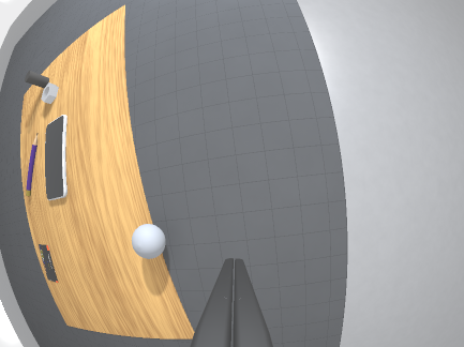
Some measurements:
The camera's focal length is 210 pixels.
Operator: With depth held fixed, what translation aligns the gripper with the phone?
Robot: 325 millimeters left and 59 millimeters up should do it.
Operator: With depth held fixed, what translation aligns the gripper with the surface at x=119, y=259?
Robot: 177 millimeters left and 89 millimeters down should do it.
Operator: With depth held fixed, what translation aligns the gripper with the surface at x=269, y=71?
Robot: 41 millimeters right and 151 millimeters up should do it.
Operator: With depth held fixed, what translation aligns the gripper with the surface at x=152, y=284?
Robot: 121 millimeters left and 116 millimeters down should do it.
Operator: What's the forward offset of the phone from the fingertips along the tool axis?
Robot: I'd say 155 millimeters.
